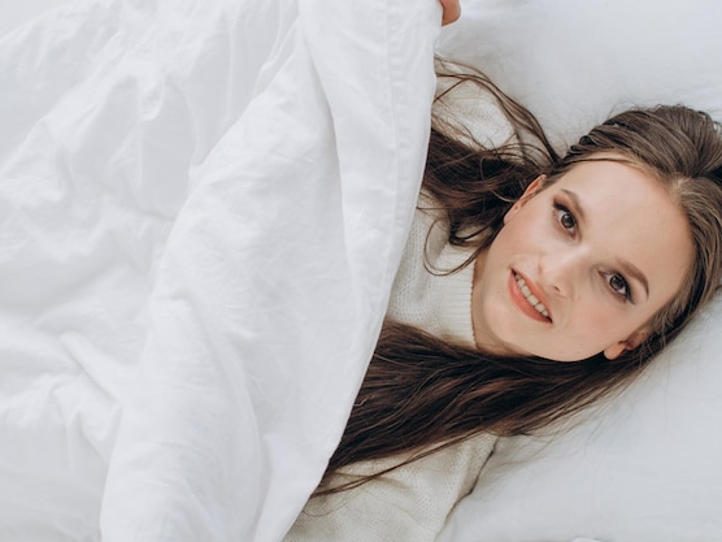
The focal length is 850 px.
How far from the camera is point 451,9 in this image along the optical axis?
1.01 metres

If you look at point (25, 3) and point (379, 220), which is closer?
point (379, 220)

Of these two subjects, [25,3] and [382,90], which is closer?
[382,90]

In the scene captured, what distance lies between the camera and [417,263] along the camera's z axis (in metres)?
1.07

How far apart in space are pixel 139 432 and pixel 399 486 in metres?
0.38

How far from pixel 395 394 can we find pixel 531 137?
39 centimetres

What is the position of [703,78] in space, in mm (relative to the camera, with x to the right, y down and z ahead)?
(422, -237, 1042)

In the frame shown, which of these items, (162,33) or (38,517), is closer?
(38,517)

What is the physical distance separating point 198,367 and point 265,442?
11cm

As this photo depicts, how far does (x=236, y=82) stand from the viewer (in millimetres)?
992

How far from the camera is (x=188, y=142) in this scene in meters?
0.98

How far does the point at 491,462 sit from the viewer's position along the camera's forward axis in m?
1.08

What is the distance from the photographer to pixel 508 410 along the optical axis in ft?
3.55

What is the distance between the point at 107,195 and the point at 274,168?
8.4 inches

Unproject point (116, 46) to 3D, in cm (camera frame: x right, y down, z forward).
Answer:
(-30, -28, 105)

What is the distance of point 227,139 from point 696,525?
65cm

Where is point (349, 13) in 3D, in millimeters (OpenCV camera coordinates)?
(-12, -280, 926)

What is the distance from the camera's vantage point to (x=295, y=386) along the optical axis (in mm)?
871

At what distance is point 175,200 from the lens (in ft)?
3.18

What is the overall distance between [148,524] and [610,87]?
2.49 ft

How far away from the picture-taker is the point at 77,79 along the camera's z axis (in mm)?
1031
